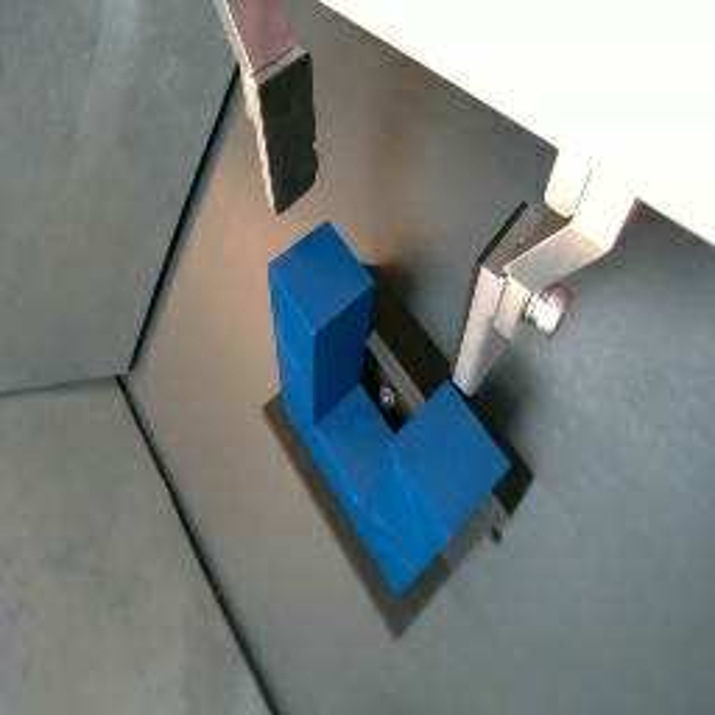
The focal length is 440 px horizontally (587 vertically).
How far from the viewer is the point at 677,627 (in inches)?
7.14

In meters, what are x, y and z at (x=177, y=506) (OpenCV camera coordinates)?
(-0.147, 0.096, 0.369)

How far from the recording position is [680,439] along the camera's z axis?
0.177m

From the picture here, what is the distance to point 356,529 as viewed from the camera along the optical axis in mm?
232

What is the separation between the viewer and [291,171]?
161 mm

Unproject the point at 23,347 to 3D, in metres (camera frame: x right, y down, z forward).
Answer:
(-0.280, -0.006, 0.371)

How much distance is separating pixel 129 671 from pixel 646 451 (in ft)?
1.149

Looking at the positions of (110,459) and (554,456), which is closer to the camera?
(554,456)

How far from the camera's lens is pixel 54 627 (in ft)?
1.077

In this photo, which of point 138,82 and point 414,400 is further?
point 138,82

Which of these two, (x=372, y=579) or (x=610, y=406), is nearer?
(x=610, y=406)

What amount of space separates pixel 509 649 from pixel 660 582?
0.245ft

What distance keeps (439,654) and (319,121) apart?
0.244 metres

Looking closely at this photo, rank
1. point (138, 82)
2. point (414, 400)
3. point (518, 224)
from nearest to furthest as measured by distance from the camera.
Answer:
point (518, 224)
point (414, 400)
point (138, 82)

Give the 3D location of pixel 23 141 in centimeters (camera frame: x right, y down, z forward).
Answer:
(-22.9, -11.4, 30.3)

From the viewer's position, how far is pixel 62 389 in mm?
395

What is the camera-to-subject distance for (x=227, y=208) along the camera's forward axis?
313 millimetres

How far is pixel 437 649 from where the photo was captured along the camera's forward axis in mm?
243

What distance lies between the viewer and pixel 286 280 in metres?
0.166

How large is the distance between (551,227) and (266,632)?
0.305 metres

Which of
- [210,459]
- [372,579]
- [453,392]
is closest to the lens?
[453,392]

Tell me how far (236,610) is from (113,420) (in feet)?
0.556

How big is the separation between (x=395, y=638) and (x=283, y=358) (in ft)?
0.385
